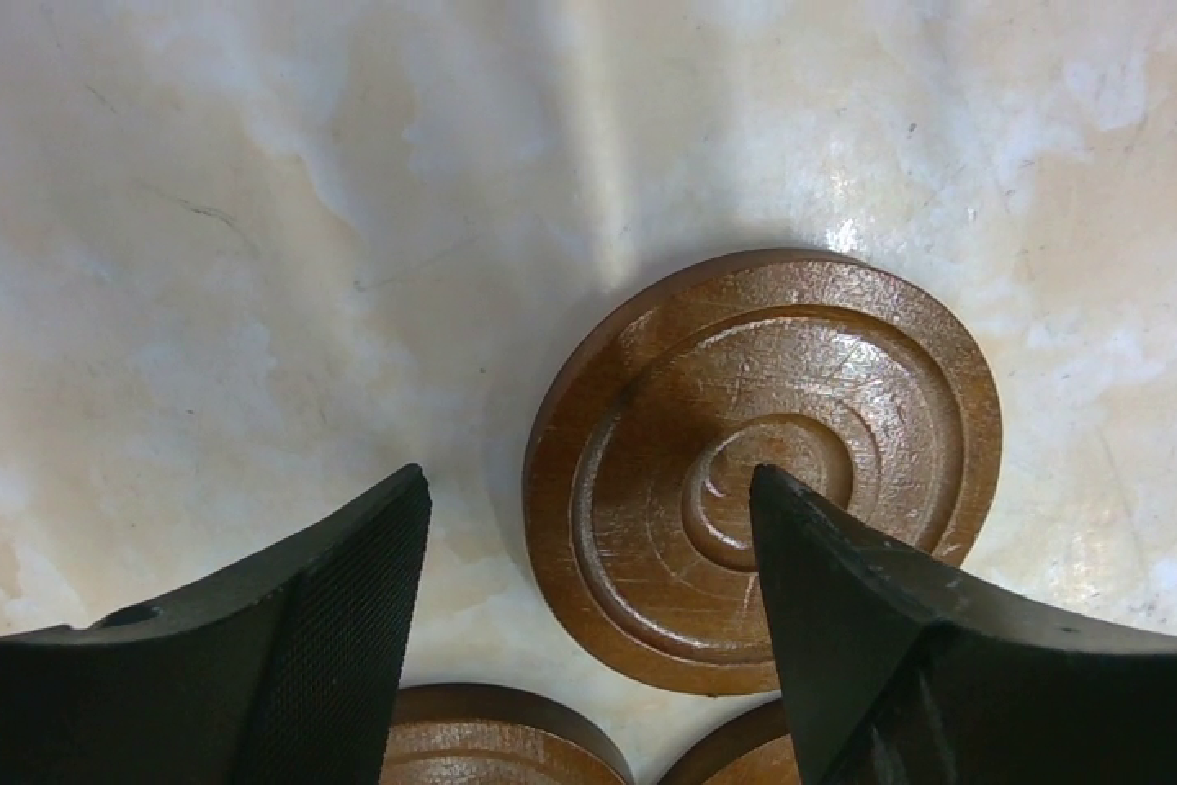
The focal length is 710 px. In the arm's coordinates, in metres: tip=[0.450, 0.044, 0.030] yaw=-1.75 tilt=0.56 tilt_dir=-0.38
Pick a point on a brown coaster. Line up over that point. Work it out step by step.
Brown coaster: at (787, 360)
Where the gripper would land: (588, 482)
Error right in the image ≈ 0.041 m
Error up in the image ≈ 0.026 m
Image right, in the arm's axes = (cos(yaw), sin(yaw)) = (cos(-1.75), sin(-1.75)) = (-0.178, -0.984)
Image up, in the arm's axes = (-sin(yaw), cos(yaw)) = (0.984, -0.178)
Move = error right · image right + error up · image up = 0.041 · (-0.178, -0.984) + 0.026 · (0.984, -0.178) = (0.018, -0.045) m
Target = tip + move = (0.450, 0.044) + (0.018, -0.045) = (0.468, -0.001) m
Distance to move = √(0.018² + (-0.045)²) = 0.048 m
Lined up before moving (within 0.02 m)? 0.048 ≥ 0.02, so no
